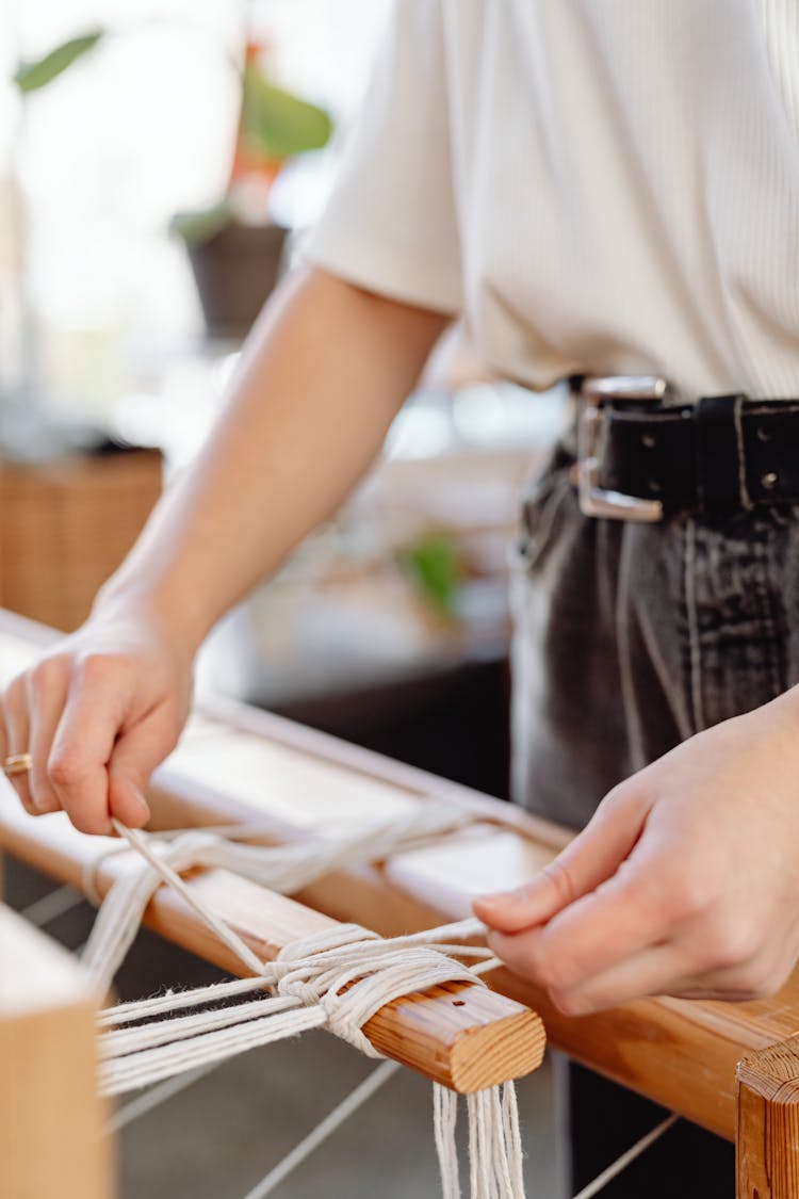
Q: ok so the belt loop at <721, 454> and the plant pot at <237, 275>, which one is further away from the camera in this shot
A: the plant pot
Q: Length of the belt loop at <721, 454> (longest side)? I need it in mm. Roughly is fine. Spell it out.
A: forty-three millimetres
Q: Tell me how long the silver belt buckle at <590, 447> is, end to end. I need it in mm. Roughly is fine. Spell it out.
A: fifty-eight millimetres
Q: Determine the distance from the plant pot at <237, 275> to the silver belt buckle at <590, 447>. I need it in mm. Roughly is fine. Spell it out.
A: one thousand five hundred sixty-two millimetres
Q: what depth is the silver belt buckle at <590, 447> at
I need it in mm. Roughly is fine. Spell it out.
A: eight hundred eighty-nine millimetres
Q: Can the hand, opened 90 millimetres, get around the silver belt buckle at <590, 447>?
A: yes
